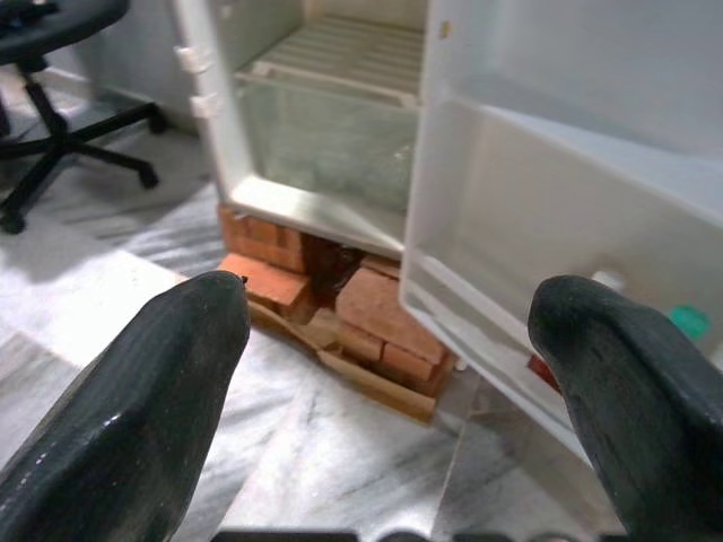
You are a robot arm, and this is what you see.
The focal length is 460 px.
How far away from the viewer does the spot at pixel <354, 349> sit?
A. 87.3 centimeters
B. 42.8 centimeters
A. 87.3 centimeters
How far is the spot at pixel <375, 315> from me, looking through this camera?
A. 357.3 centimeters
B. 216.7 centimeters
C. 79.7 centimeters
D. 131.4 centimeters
C. 79.7 centimeters
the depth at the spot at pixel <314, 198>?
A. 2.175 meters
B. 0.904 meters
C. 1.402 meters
B. 0.904 meters
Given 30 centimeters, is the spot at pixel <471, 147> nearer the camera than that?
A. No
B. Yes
A. No
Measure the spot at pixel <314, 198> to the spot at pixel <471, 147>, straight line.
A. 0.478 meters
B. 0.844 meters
A. 0.478 meters
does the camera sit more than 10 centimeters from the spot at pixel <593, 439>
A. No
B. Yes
A. No
